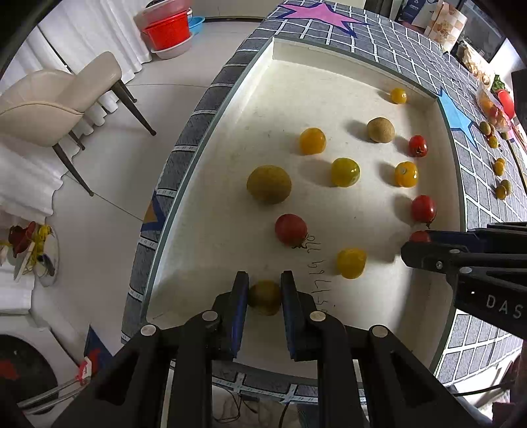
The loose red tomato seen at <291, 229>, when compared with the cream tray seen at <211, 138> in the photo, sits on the right.
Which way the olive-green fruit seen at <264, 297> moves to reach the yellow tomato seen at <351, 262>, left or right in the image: right.
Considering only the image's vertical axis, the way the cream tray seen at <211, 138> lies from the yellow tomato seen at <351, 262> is up.
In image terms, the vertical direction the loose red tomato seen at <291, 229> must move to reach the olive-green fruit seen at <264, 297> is down.
